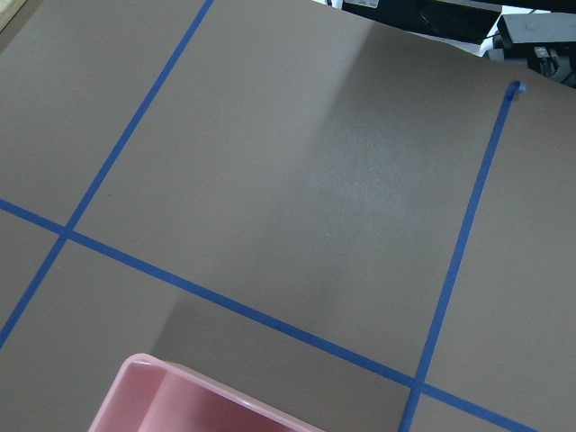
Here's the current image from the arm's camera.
Depth to the surface at (41, 384), please.
Somewhere near 16.2 in.

Depth reading at the surface at (409, 245)?
17.8 in or so.

For the log: distance between the surface at (409, 245) and the surface at (126, 203)?
12.5 in or so.

